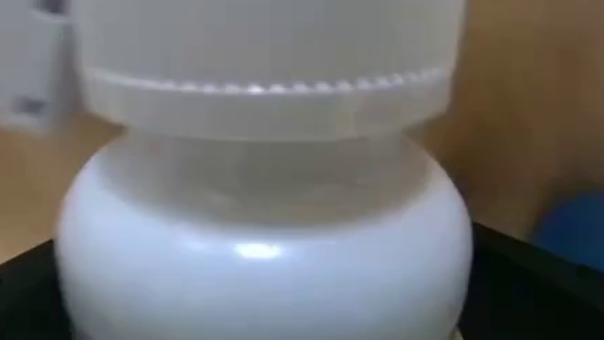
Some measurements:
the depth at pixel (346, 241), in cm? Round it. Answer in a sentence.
The estimated depth of pixel (346, 241) from the camera is 6 cm.

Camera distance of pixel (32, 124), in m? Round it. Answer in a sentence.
The distance from the camera to pixel (32, 124) is 0.08 m.

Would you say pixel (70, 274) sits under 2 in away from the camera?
no

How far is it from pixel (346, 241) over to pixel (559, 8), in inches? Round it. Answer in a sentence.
Measured in 3D, the distance from pixel (346, 241) to pixel (559, 8) is 3 in.

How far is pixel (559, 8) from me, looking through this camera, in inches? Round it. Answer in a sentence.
From the viewpoint of this photo, pixel (559, 8) is 4 in away.

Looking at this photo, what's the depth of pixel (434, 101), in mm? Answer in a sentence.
The camera is separated from pixel (434, 101) by 64 mm.

